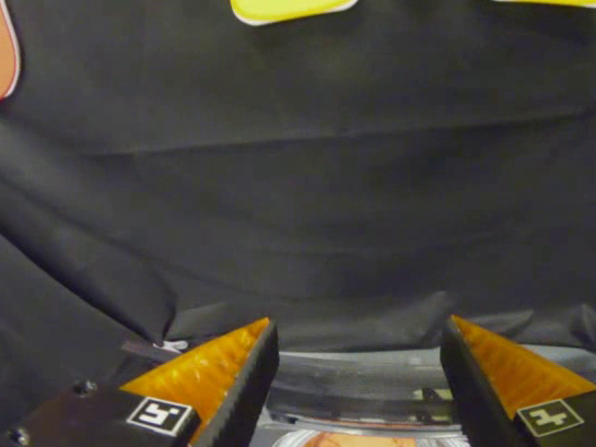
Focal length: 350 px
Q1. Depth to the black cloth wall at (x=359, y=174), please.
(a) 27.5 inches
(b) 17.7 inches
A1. b

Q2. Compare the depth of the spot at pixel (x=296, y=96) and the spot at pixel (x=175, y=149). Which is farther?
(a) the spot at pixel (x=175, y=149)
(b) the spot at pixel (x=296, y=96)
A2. a

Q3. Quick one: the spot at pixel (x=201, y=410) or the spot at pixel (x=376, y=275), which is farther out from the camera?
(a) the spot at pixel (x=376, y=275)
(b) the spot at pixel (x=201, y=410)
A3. a

